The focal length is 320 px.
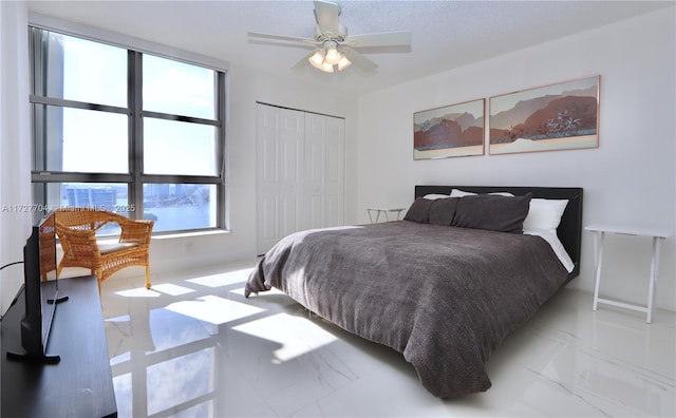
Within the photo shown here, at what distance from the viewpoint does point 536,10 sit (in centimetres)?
261

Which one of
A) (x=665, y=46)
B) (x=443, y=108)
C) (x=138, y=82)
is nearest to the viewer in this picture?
(x=665, y=46)

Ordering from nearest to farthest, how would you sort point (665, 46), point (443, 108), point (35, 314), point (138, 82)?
point (35, 314)
point (665, 46)
point (138, 82)
point (443, 108)

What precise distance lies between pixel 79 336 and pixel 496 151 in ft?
12.4

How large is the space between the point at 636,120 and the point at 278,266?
3212 millimetres

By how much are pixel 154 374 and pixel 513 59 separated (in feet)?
13.5

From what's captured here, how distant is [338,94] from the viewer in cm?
496

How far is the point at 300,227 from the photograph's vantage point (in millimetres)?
4695

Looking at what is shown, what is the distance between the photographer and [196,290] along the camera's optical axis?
2.94m

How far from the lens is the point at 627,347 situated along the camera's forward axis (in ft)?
6.53

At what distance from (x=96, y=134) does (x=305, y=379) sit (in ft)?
10.2

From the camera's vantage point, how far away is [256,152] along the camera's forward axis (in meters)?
4.17

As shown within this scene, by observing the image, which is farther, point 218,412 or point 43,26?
point 43,26

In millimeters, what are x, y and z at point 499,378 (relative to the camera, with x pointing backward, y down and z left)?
(-1665, 871, -827)

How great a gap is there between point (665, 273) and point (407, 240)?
2.19 m

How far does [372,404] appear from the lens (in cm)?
147

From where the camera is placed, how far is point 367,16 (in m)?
2.71

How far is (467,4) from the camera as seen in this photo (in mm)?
2568

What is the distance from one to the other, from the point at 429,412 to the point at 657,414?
3.27 feet

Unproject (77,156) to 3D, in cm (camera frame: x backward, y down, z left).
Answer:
(-306, -49, 246)

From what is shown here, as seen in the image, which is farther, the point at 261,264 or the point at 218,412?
the point at 261,264

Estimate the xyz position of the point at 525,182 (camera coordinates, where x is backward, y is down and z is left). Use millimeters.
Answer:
(-3406, -283, -1970)

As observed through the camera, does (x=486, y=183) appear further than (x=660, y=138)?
Yes
